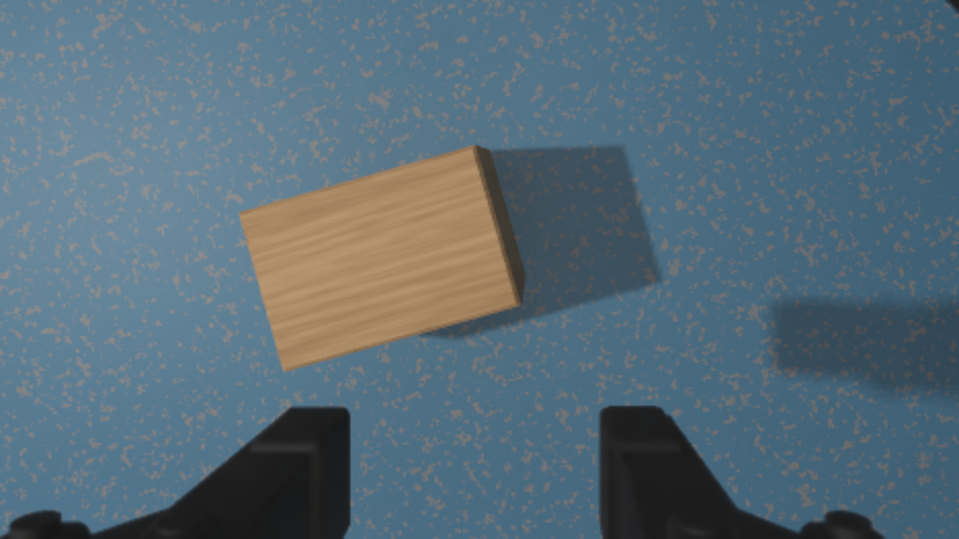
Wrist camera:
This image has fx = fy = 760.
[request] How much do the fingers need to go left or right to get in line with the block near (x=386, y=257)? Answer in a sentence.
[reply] The horizontal offset in the image from the tool tip to the block near (x=386, y=257) is 30 millimetres to the left.
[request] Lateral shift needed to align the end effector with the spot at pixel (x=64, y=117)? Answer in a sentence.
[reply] The left/right displacement of the spot at pixel (x=64, y=117) relative to the tool tip is 153 millimetres to the left.
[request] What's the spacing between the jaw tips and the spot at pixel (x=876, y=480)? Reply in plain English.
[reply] Straight-line range from the fingertips to the spot at pixel (x=876, y=480): 193 millimetres.
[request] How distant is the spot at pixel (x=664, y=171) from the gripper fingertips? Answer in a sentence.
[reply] Distance from the claw tips to the spot at pixel (x=664, y=171) is estimated at 154 millimetres.
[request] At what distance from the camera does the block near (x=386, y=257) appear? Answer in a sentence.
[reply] The estimated depth of the block near (x=386, y=257) from the camera is 202 millimetres.
